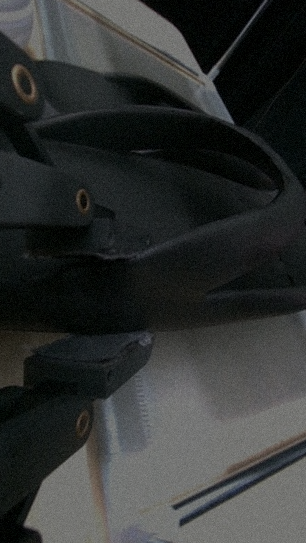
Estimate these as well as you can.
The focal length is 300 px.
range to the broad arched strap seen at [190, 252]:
88 mm.
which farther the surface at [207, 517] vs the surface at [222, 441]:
The surface at [222, 441].
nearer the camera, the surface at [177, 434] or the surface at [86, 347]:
The surface at [86, 347].
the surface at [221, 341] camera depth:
198 mm.
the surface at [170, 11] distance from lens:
1246 mm.
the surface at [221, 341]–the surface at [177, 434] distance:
68 mm.
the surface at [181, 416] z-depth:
155 mm.
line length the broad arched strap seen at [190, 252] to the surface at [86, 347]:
40 mm.
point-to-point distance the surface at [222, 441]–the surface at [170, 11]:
1610 mm.
